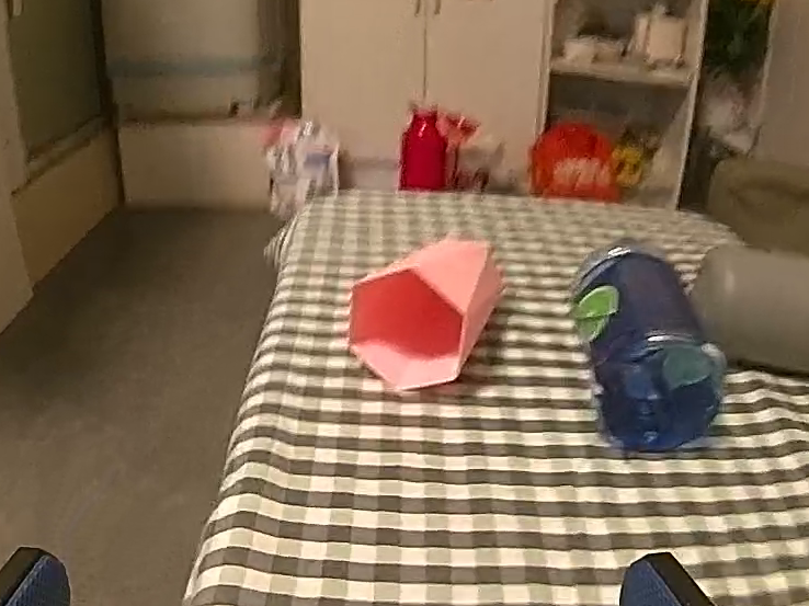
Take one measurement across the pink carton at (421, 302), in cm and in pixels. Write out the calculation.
Actual span ≈ 6.9 cm
Edge pixels: (400, 260), (459, 374)
Apparent span = √((459 - 400)² + (374 - 260)²) = 128 px
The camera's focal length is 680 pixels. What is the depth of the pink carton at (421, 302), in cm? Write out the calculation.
Depth = focal length · actual span / apparent span = 680 · 6.9 / 128 = 36.7 cm
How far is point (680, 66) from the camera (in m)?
1.759
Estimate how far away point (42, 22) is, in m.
1.444
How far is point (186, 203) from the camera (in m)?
1.967
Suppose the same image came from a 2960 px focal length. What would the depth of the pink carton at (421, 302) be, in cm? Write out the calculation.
Depth = focal length · actual span / apparent span = 2960 · 6.9 / 128 = 159.6 cm
